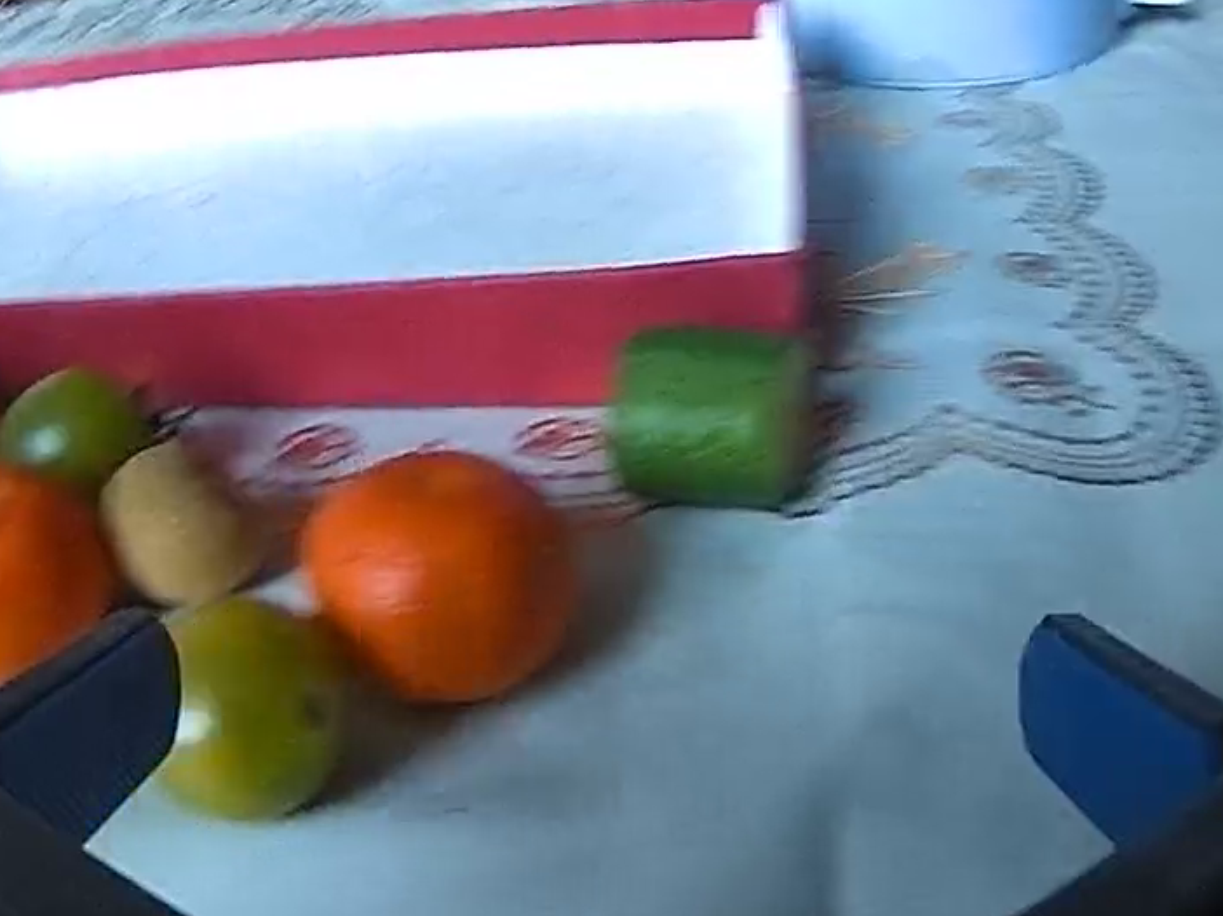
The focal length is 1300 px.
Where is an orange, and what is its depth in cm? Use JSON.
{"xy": [441, 573], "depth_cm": 18.9}
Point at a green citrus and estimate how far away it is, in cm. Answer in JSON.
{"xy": [248, 711], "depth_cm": 16.9}
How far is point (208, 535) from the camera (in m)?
0.221
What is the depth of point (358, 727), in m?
0.195
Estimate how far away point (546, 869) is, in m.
0.166
